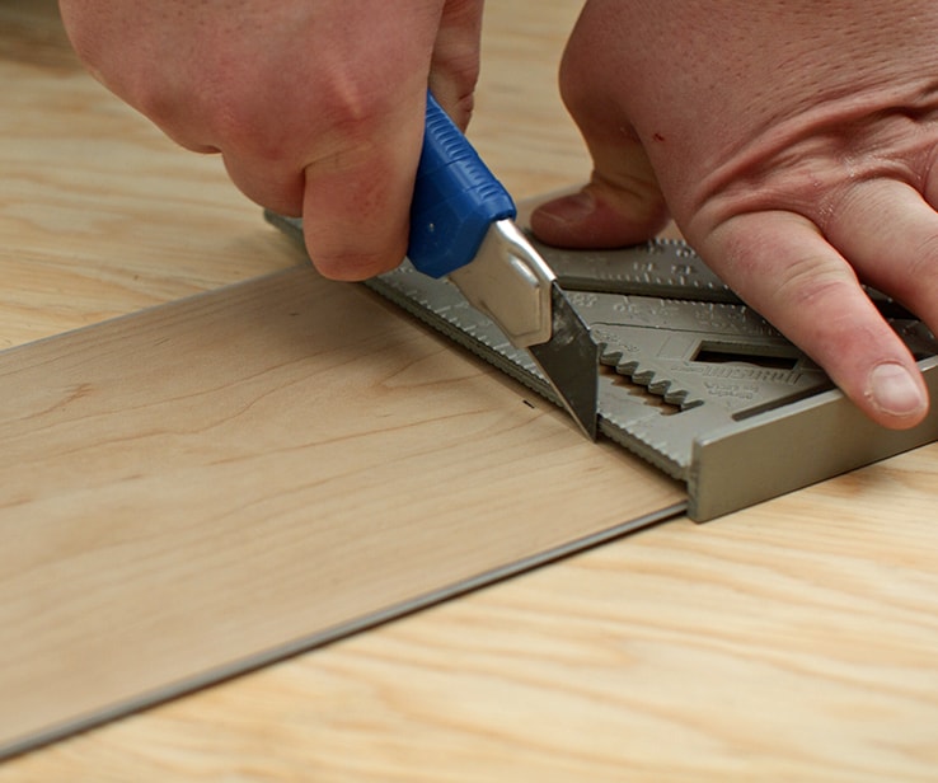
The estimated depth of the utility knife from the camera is 479 millimeters.
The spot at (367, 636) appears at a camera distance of 423 millimeters.
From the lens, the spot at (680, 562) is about 446 millimeters away.
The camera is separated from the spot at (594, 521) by 452 millimeters.
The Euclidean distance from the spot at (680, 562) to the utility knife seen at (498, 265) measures 91 millimeters.
